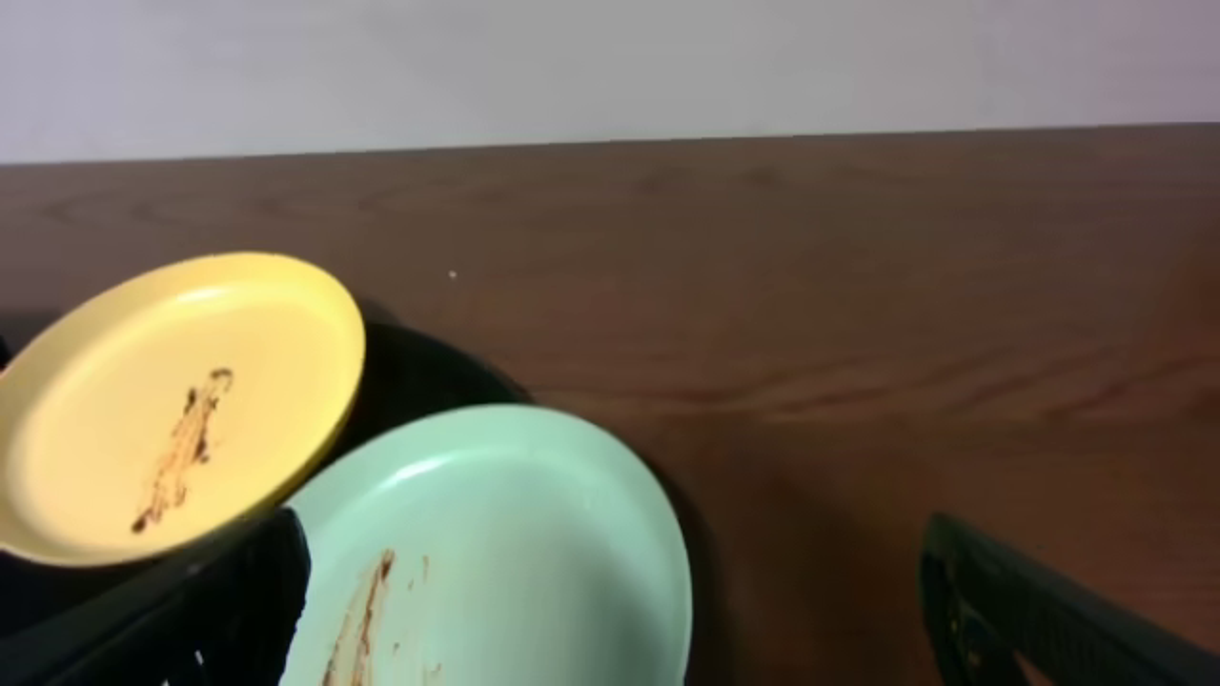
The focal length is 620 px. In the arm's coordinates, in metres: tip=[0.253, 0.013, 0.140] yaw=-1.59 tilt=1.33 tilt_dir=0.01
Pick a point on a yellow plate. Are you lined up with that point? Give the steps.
Yellow plate: pixel (172, 399)
Going straight down, the gripper lands: below the picture
Gap right in the picture ≈ -0.247 m
Gap up in the picture ≈ 0.183 m
Picture right, in the arm's axes = (cos(yaw), sin(yaw)) = (cos(-1.59), sin(-1.59)) = (-0.019, -1.000)
Picture up, in the arm's axes = (-sin(yaw), cos(yaw)) = (1.000, -0.019)
Move = gap right × picture right + gap up × picture up = -0.247 × (-0.019, -1.000) + 0.183 × (1.000, -0.019) = (0.188, 0.244) m
New position = tip + move = (0.253, 0.013) + (0.188, 0.244) = (0.441, 0.257) m
Distance to move = √(0.188² + 0.244²) = 0.308 m
Lined up (within 0.02 m)? 0.308 ≥ 0.02, so no
